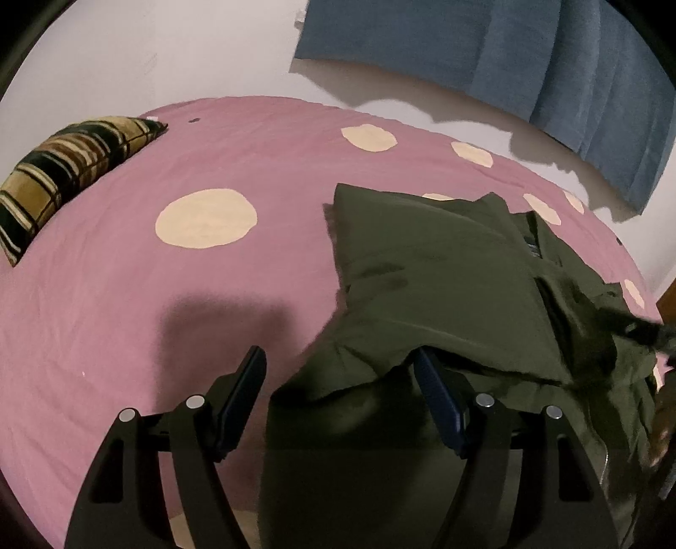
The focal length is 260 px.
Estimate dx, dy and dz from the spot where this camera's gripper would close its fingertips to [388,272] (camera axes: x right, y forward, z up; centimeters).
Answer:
(3.1, 3.0, 4.3)

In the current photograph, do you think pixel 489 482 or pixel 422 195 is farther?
pixel 422 195

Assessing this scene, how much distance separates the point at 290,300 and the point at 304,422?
0.09 meters

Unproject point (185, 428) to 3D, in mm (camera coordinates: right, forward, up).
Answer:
(-45, 58, -42)

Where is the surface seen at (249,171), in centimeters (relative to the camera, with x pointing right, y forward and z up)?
(-10.8, 28.4, 13.9)

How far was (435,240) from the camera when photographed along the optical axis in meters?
0.17

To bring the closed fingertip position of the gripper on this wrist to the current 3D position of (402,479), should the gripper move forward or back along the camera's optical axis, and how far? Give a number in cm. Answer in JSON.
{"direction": "back", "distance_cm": 3.6}

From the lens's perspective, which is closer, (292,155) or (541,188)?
(292,155)

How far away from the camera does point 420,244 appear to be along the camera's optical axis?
0.17 meters

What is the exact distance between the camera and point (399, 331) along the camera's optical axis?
117 millimetres

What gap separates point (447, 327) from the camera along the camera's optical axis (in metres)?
0.12

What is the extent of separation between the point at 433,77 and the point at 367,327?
693 mm

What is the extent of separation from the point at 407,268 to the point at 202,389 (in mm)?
141

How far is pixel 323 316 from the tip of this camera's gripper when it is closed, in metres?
0.04

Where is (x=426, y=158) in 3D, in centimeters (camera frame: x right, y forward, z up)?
(15.4, 39.7, 22.0)

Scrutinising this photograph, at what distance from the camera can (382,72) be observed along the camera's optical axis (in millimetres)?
556

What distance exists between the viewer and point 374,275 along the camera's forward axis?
162mm

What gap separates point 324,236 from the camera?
0.22 m

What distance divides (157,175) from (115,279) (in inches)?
7.21

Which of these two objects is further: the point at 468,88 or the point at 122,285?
the point at 468,88

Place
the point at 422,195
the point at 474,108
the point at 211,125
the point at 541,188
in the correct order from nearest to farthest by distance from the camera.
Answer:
1. the point at 422,195
2. the point at 211,125
3. the point at 541,188
4. the point at 474,108

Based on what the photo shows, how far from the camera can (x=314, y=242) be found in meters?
0.22

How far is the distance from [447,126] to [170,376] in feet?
2.86

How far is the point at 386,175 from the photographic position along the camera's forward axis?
0.33 metres

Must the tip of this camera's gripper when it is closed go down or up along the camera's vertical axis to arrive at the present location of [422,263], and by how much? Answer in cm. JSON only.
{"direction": "up", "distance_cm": 4.9}

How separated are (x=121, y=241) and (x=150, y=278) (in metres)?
0.08

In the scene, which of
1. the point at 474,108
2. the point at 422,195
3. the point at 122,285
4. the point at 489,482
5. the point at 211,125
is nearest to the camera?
the point at 489,482
